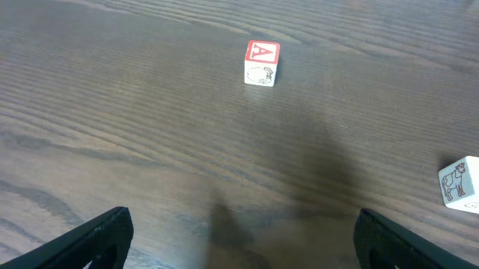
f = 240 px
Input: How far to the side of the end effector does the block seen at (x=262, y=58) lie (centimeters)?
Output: 2.0 centimeters to the right
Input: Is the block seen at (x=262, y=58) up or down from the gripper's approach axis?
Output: up
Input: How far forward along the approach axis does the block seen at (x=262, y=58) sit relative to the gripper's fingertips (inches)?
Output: roughly 6.4 inches
